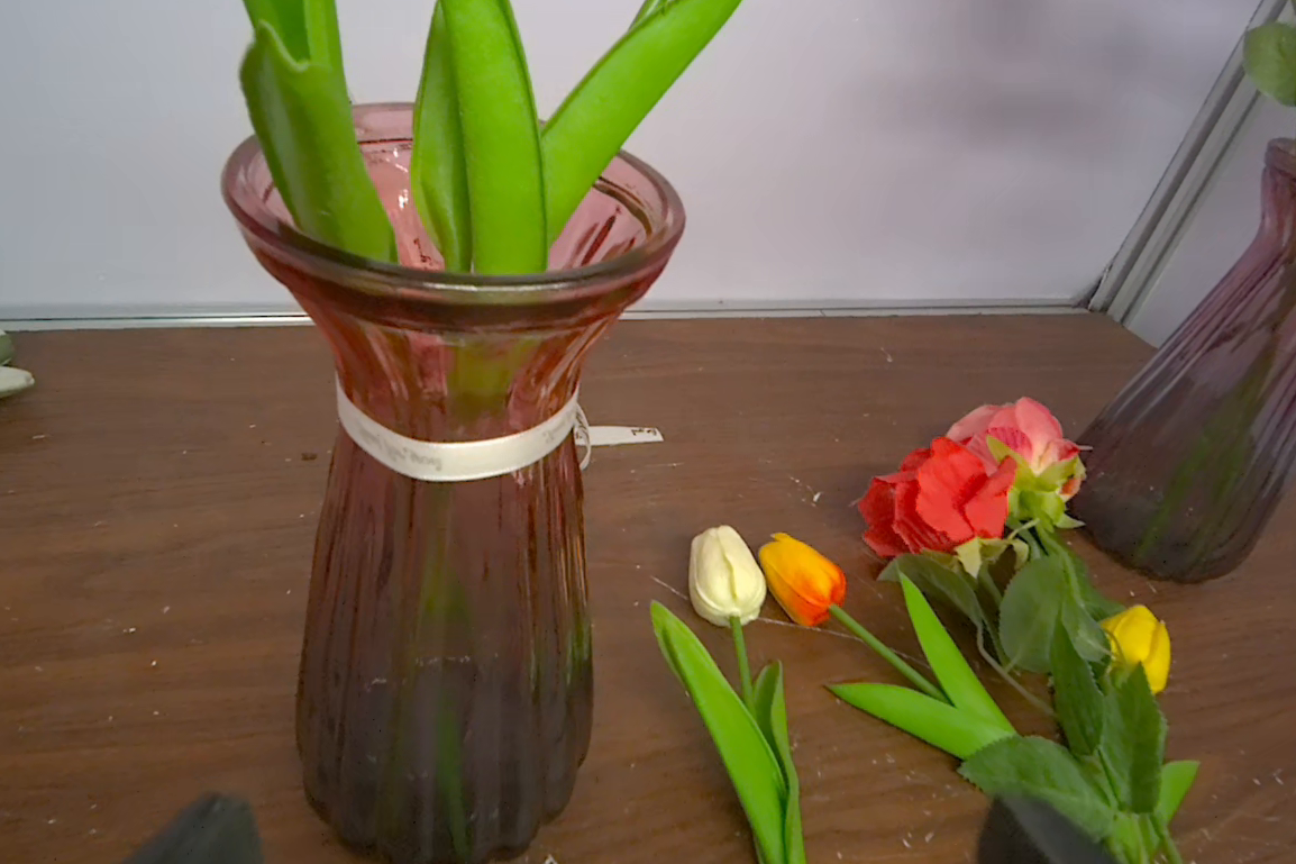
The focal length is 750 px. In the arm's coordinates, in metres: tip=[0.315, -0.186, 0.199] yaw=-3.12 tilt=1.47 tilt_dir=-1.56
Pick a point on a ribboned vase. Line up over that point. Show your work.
Ribboned vase: at (454, 642)
Where the gripper would land: below the picture
Offset right in the picture ≈ -0.028 m
Offset up in the picture ≈ 0.082 m
Picture right, in the arm's axes = (cos(yaw), sin(yaw)) = (cos(-3.12), sin(-3.12)) = (-1.000, -0.022)
Picture up, in the arm's axes = (-sin(yaw), cos(yaw)) = (0.022, -1.000)
Move = offset right · picture right + offset up · picture up = -0.028 · (-1.000, -0.022) + 0.082 · (0.022, -1.000) = (0.030, -0.081) m
Goal = tip + move = (0.315, -0.186) + (0.030, -0.081) = (0.345, -0.267) m
Distance to move = √(0.030² + (-0.081)²) = 0.086 m
Lined up to begin with (within 0.02 m)? 0.086 ≥ 0.02, so no
